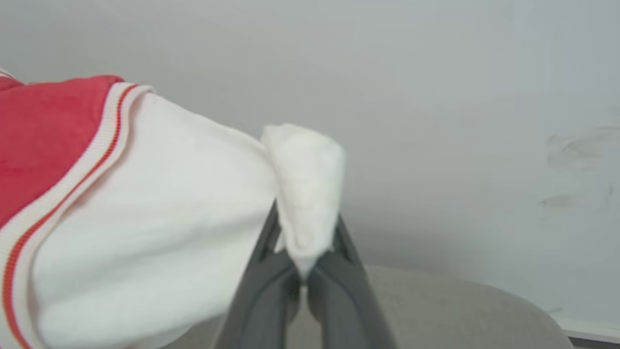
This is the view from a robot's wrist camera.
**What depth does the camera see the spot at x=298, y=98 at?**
455 mm

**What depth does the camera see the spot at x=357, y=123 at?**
475 mm

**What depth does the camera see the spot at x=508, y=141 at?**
481 mm

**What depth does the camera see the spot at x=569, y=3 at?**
374 mm

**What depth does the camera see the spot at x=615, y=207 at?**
545 mm

